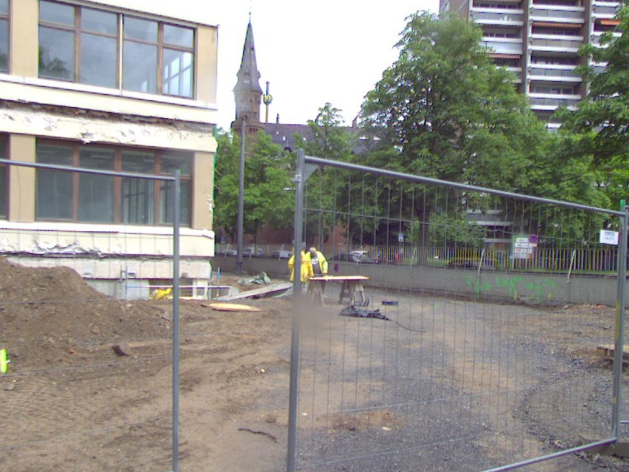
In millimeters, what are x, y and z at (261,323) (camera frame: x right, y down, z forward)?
(-1095, 1725, 13929)

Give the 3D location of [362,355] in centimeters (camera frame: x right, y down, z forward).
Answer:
(75, 177, 1040)

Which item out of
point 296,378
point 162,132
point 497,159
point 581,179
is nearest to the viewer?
point 296,378

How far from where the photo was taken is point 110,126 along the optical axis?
22.1 metres

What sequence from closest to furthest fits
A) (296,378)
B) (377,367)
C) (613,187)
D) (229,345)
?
(296,378) < (377,367) < (229,345) < (613,187)

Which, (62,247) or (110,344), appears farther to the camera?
(62,247)

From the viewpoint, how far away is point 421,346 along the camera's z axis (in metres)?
11.5

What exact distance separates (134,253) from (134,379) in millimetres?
15405

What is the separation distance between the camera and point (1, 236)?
67.2ft

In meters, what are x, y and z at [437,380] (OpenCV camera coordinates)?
(1.53, 1.74, 8.44)

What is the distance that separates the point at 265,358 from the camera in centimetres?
999

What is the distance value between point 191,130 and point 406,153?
13345 mm

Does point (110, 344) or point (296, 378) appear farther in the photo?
point (110, 344)

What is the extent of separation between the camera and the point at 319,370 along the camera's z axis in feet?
29.8

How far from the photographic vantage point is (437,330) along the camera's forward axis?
14311 mm

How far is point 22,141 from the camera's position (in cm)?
2085

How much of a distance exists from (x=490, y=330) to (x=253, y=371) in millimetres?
7689

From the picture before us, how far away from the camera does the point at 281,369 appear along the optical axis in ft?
28.9

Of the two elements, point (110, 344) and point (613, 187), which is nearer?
point (110, 344)

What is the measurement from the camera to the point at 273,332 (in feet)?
41.8

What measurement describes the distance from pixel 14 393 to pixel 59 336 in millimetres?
3858

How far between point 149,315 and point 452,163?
989 inches

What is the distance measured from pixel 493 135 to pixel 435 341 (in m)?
19.2
